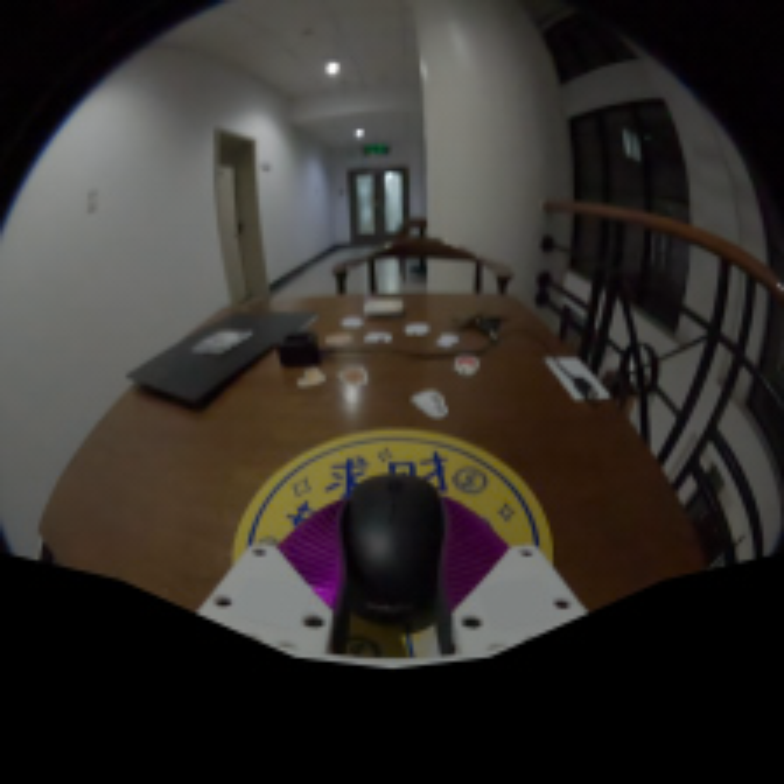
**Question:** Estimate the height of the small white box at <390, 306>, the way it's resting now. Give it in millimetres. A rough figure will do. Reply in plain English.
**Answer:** I'd say 19 millimetres.

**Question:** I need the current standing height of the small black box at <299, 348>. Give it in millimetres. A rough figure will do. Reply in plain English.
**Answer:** I'd say 32 millimetres.

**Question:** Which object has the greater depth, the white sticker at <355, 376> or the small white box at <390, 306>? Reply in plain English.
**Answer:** The small white box is the farther one.

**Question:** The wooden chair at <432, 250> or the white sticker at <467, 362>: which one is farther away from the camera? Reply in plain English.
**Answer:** Probably the wooden chair.

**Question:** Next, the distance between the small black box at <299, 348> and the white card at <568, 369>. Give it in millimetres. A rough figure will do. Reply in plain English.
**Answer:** Estimated: 362 millimetres.

